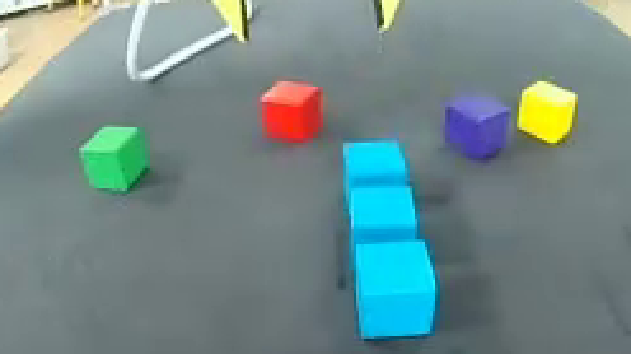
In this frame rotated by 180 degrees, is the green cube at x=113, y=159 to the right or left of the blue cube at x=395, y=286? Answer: right
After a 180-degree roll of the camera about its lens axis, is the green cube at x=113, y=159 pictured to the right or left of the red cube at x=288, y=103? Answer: right
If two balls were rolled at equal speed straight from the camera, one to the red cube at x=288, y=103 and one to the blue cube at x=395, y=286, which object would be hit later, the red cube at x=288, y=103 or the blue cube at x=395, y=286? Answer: the red cube
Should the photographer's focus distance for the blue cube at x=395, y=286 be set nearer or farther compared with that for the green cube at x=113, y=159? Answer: nearer
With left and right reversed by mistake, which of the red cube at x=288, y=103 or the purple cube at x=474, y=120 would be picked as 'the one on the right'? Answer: the red cube
